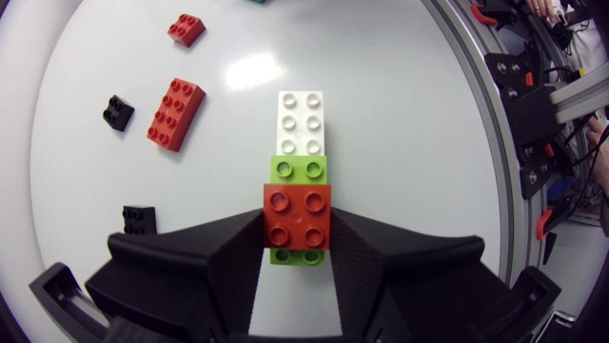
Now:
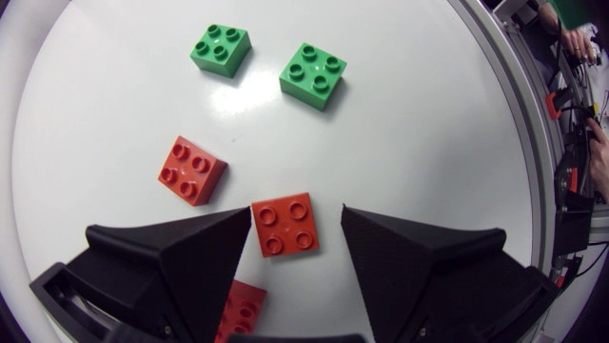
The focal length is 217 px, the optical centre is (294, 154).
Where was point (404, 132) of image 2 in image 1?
[312, 11]
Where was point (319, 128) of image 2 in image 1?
[257, 10]
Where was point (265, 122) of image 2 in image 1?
[230, 10]
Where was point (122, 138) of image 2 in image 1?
[150, 29]
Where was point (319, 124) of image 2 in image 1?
[258, 8]
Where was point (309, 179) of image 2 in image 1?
[246, 30]
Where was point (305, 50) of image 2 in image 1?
out of view
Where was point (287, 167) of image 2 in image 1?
[236, 26]
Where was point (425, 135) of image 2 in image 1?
[328, 14]
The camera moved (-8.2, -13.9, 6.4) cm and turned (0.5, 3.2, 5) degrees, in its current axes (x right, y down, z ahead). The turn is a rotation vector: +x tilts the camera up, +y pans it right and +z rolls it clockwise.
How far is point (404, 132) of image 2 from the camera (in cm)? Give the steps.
Same point in image 1: (312, 11)
Lens distortion: too large to triangulate
Depth by eye ~ 13.6 cm
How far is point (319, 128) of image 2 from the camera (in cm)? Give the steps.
Same point in image 1: (257, 10)
Lens distortion: too large to triangulate
Depth by eye ~ 13.6 cm
